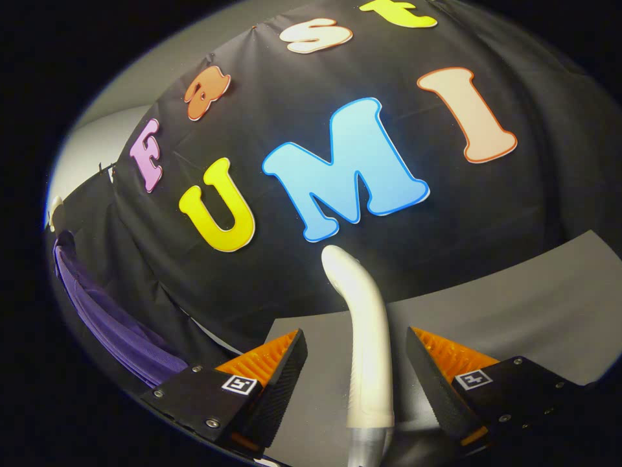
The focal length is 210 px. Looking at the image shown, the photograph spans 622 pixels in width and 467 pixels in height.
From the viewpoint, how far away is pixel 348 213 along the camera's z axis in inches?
20.14

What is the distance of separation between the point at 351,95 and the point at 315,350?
557 millimetres

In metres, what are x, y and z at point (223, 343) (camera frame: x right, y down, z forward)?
(-0.402, 0.519, 0.740)

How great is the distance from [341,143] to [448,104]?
26.5 centimetres

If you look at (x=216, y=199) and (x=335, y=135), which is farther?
(x=216, y=199)

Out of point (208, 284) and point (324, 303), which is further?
point (208, 284)

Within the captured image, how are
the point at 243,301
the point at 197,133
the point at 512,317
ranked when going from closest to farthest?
the point at 512,317 < the point at 197,133 < the point at 243,301

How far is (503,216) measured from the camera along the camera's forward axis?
0.35 meters

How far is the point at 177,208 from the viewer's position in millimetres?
703

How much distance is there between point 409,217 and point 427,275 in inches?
7.92

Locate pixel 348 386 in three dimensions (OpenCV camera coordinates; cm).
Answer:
(3.0, 18.9, 17.0)

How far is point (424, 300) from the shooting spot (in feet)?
0.71

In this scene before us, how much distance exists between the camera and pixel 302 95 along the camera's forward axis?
413mm

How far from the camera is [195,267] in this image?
786 mm

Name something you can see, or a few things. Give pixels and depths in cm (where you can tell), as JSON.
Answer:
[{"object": "grey tabletop", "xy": [515, 305], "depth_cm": 12.7}, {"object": "purple garment", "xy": [116, 322]}, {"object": "pale wall", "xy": [93, 146]}, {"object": "white garment steamer", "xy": [363, 305]}]

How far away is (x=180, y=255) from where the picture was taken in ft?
2.59

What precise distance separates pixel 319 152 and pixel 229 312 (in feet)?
2.67

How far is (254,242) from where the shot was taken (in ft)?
2.15
